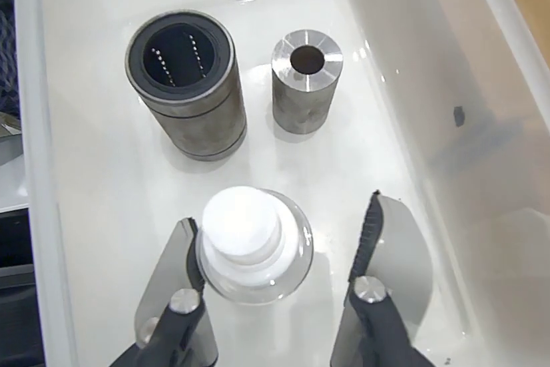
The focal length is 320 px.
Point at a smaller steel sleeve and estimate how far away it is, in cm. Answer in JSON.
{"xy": [305, 80], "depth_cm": 16.6}
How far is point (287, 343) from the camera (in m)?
0.190
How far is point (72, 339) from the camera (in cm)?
9.7
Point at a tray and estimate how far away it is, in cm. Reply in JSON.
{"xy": [539, 161], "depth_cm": 12.0}
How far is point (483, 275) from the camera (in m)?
0.172
